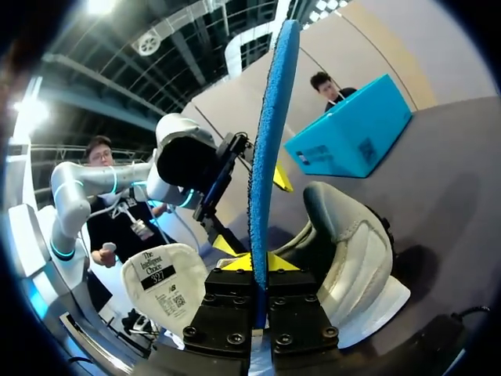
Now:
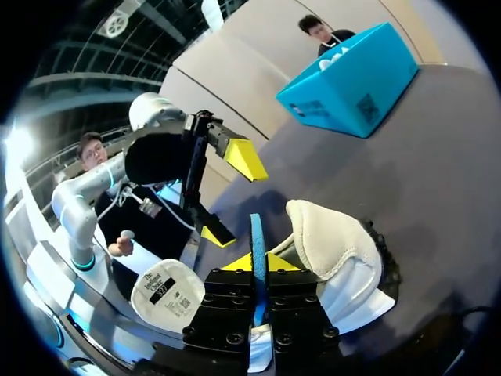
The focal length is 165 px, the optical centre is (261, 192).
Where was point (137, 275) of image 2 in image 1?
[112, 295]
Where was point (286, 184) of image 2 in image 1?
[286, 221]
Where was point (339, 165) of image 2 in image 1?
hidden
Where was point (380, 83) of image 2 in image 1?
[378, 129]
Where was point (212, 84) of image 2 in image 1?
[223, 129]
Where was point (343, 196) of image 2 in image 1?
hidden
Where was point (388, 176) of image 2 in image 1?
[386, 202]
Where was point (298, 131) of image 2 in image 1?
[301, 179]
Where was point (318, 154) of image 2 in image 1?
hidden
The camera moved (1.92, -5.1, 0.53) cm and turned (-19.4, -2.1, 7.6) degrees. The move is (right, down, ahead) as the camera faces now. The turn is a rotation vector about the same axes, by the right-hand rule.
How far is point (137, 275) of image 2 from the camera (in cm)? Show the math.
Same point in image 1: (112, 295)
Lens distortion: too large to triangulate
Estimated depth ≈ 175.7 cm
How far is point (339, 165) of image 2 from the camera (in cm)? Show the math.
Same point in image 1: hidden, so can't triangulate
Estimated depth ≈ 26.3 cm
